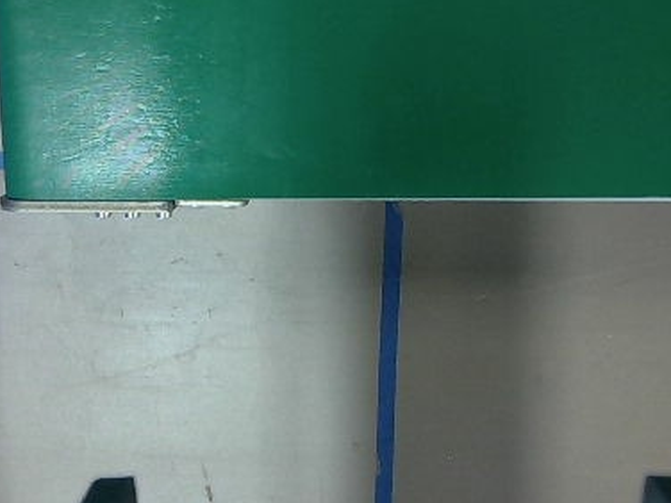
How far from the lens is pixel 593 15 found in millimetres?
365

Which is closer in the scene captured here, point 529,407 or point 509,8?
point 509,8

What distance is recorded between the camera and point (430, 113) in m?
0.374

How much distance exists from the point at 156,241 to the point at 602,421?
275 mm

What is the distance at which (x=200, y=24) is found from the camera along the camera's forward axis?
0.364 metres

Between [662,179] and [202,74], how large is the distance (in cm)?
21.7

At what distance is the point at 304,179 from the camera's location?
38.1 cm

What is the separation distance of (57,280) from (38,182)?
0.318 feet

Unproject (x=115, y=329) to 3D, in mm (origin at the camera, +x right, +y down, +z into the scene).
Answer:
(-124, 43, 469)

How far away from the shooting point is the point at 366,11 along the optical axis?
36.4cm

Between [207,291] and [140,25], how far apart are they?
6.30 inches

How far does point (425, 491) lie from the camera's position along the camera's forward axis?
49.5 centimetres

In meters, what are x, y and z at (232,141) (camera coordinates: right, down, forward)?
(-0.047, -0.050, 0.376)

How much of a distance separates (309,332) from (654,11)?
244 mm

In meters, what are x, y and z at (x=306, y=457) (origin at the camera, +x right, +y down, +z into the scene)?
(-0.017, 0.119, 0.489)

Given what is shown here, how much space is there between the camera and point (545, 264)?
46.4 centimetres

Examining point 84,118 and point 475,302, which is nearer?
point 84,118

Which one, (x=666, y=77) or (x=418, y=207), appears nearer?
(x=666, y=77)

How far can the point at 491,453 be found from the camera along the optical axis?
491mm

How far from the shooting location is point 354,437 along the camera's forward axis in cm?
48.7

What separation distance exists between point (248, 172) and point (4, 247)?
0.544 feet
